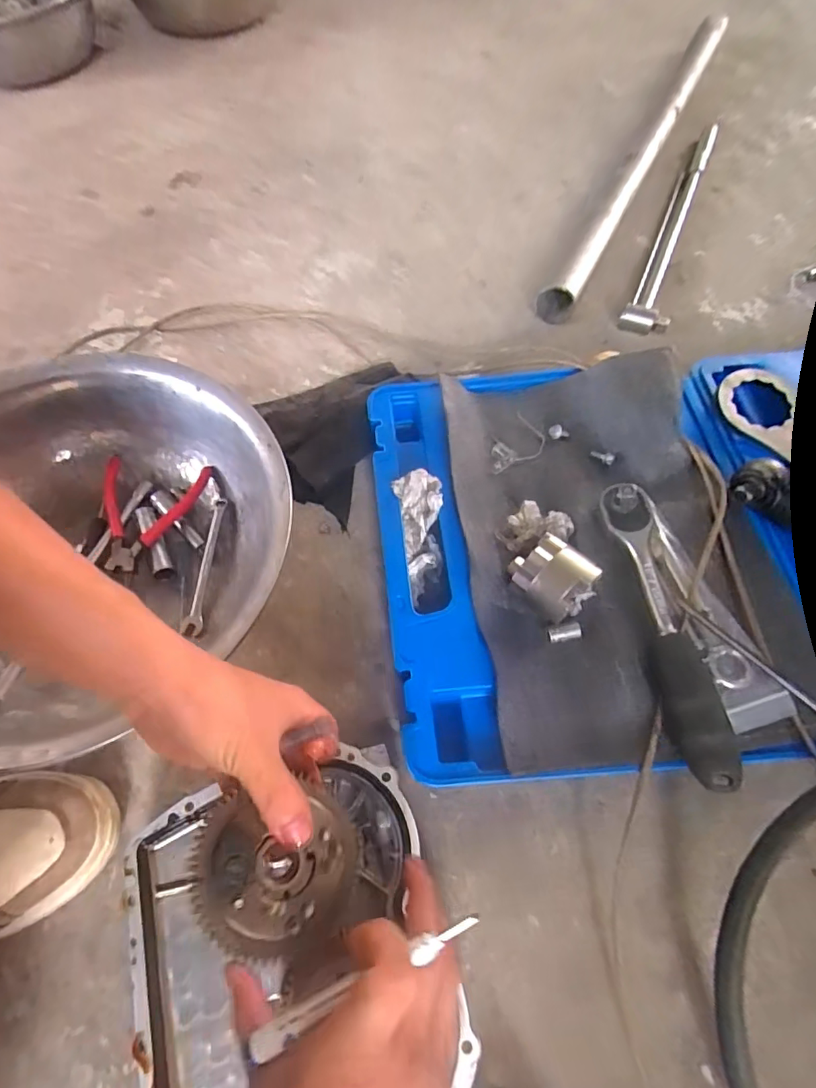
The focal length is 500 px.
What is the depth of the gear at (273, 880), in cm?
28.4
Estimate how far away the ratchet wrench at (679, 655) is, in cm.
38.4
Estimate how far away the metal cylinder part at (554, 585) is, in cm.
40.4
